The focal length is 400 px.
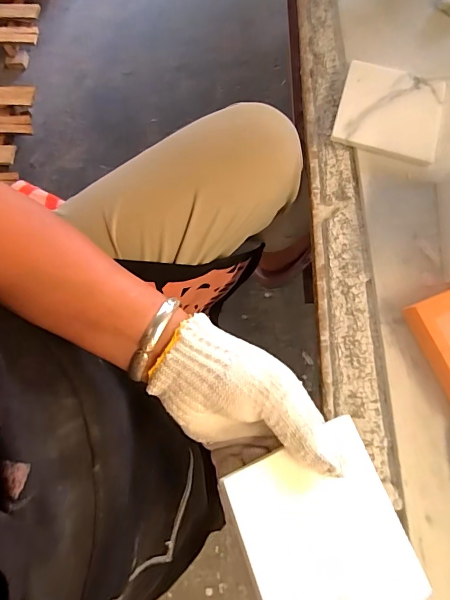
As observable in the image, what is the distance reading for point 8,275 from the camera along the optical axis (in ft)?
0.938

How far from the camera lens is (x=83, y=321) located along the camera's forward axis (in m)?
0.297

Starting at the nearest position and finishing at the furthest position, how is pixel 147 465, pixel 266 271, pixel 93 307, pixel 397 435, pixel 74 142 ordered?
pixel 93 307 < pixel 397 435 < pixel 147 465 < pixel 266 271 < pixel 74 142

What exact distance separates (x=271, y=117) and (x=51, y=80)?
131.7 centimetres

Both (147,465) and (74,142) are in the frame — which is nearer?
(147,465)

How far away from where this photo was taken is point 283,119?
38.0cm

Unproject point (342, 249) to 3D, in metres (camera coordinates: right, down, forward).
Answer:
(0.111, -0.057, 0.393)

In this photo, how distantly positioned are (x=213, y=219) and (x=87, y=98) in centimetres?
124.8

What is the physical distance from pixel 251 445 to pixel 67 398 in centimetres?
13.8

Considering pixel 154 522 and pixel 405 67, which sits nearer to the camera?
pixel 405 67

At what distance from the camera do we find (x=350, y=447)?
1.016 feet

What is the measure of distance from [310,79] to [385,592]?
440 millimetres

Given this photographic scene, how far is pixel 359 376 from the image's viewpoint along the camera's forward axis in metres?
0.381

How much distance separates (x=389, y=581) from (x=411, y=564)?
0.020m

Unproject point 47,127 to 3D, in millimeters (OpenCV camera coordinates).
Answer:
(-641, -629, 1292)

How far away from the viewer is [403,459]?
1.201 ft

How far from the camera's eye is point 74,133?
1.297m

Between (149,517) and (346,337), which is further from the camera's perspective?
(149,517)

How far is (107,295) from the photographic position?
28.3 cm

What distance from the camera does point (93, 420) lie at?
332 mm

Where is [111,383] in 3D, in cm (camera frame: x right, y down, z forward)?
(-9.8, 6.1, 35.9)

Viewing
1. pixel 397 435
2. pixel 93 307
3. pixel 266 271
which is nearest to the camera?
pixel 93 307

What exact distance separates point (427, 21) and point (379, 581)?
0.519 meters
